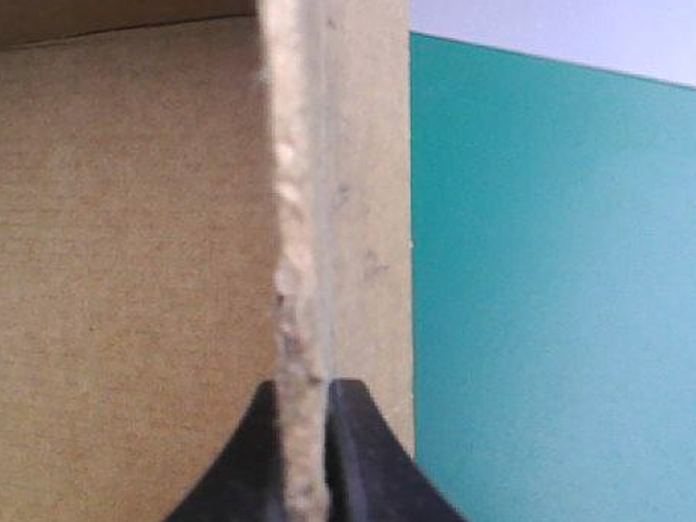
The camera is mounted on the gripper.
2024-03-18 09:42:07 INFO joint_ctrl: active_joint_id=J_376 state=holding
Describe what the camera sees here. A brown cardboard wall stands upright through the middle of the view, with a flat brown cardboard surface to its left and a teal surface to its right. Black gripper fingers show at the bottom, on either side of the wall's edge. A pale lavender area is visible in the top right corner.
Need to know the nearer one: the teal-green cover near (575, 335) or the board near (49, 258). The board.
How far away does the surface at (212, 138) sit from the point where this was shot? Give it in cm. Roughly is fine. Roughly 21 cm.
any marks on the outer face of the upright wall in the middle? Yes, it has a few small dark smudges on it.
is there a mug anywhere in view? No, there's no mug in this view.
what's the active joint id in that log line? The active joint id is J_376.
